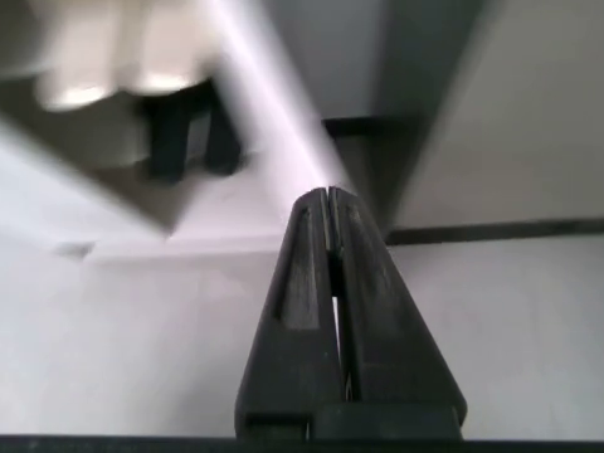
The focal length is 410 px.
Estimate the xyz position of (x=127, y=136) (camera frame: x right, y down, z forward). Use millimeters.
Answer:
(-303, -157, 704)

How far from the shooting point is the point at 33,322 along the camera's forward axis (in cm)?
105.1

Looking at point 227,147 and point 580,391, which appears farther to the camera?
point 580,391

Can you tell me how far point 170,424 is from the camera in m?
0.96

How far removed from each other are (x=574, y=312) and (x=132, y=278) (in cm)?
107.2

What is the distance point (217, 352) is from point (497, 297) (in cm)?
68.4

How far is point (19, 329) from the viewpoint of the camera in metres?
1.05

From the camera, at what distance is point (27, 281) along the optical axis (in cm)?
108.6

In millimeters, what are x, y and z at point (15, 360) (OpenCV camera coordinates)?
(-728, 341, 1024)

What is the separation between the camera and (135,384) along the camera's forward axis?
0.98m

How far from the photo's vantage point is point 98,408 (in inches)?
38.51

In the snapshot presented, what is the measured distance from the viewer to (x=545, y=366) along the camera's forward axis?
0.93 metres

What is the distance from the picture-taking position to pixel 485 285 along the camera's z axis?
98.3cm

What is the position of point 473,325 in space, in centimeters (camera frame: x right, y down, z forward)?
(40.1, 23.1, 96.1)

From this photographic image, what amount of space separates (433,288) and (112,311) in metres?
0.80

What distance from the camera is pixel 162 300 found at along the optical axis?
1.03 m

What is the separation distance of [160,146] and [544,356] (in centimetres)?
93.5

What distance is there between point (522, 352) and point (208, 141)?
83.3cm

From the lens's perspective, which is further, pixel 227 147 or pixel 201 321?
pixel 201 321

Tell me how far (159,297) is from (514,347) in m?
0.86
